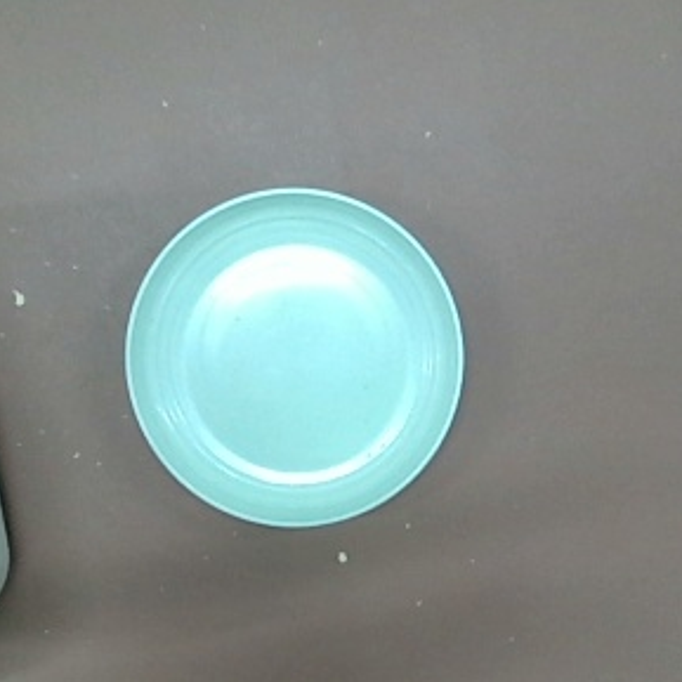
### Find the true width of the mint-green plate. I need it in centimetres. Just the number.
19.7

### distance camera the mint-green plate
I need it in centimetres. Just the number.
55.3

